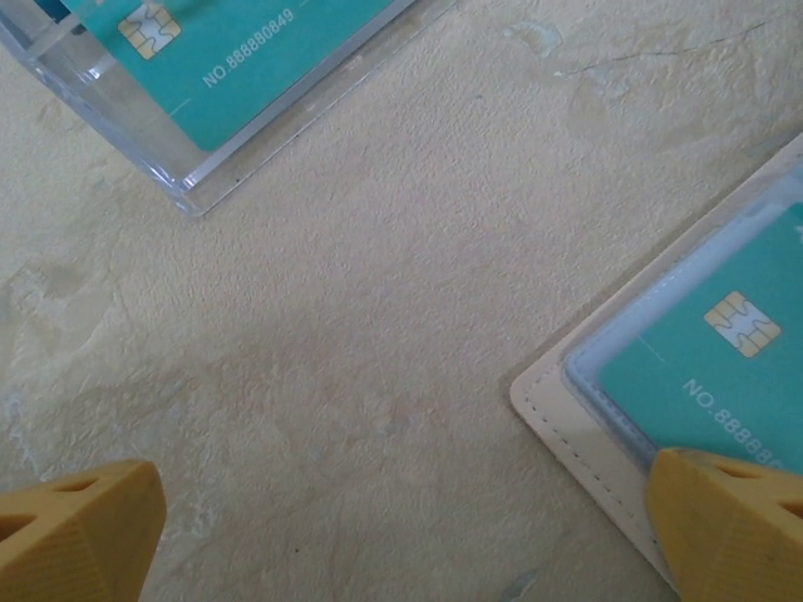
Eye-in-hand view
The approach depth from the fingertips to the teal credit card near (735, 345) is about 1.3 cm.
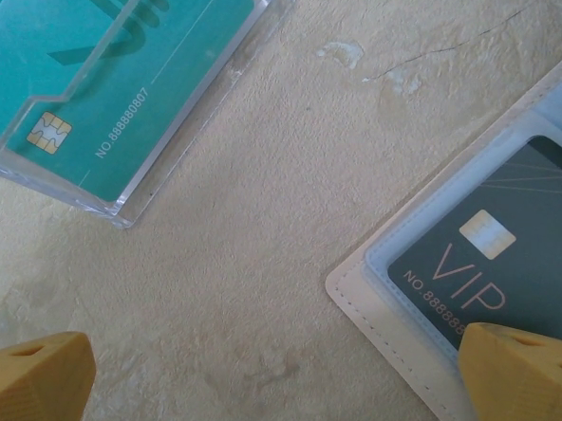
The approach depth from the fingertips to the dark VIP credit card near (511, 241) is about 1.5 cm.
